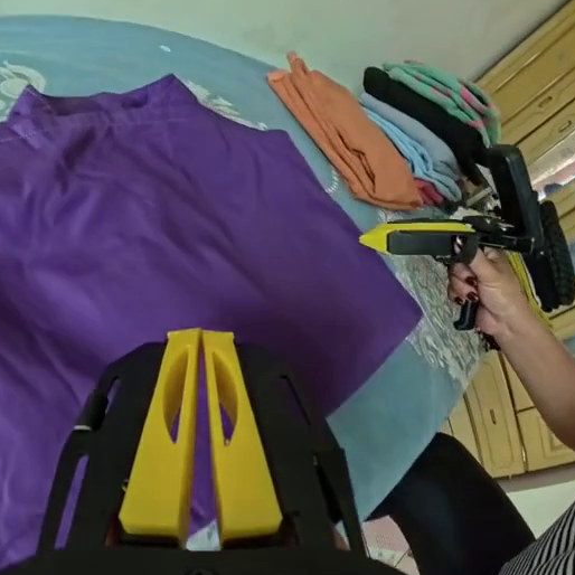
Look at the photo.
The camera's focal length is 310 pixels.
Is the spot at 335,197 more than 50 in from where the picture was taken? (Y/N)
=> N.
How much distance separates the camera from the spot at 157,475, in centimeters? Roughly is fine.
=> 6
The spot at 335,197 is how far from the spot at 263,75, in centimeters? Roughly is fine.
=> 45
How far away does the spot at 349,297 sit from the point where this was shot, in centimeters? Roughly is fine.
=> 40
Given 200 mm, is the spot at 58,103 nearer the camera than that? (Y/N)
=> N.
